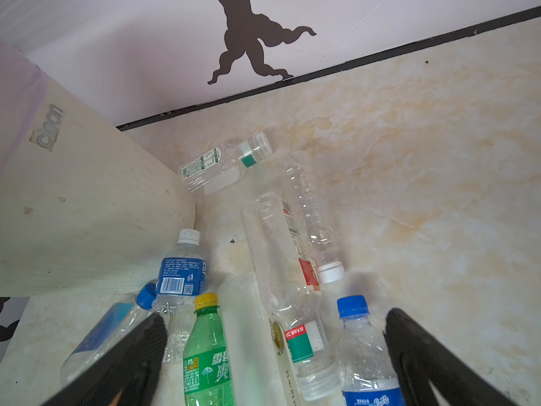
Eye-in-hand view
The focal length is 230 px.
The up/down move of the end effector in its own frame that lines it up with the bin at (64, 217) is 4.2 centimeters down.
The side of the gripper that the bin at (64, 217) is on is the left.
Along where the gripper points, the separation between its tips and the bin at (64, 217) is 14.4 centimeters.
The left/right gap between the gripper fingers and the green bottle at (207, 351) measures 7.4 centimeters left.
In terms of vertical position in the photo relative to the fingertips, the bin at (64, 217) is further up.
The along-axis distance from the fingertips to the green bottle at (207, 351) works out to 9.3 centimeters.
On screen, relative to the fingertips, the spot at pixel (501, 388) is lower.
